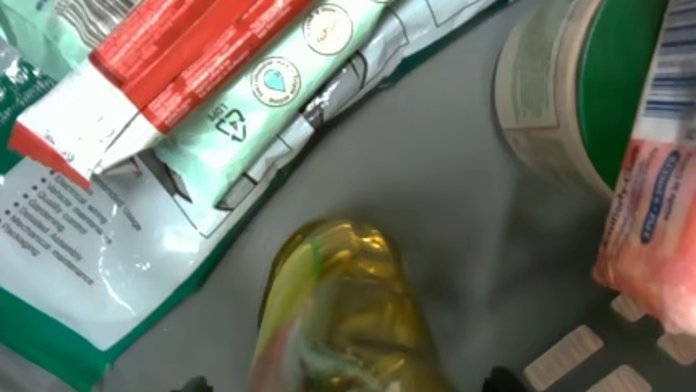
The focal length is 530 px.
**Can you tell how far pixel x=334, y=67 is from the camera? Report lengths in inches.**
approximately 5.6 in

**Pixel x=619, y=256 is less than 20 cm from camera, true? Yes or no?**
yes

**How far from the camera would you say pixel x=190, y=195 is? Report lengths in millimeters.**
approximately 158 mm

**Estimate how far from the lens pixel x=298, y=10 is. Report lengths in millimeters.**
approximately 131 mm

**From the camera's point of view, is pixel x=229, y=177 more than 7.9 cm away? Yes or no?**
yes

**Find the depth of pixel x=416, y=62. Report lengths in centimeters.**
approximately 16.5 cm

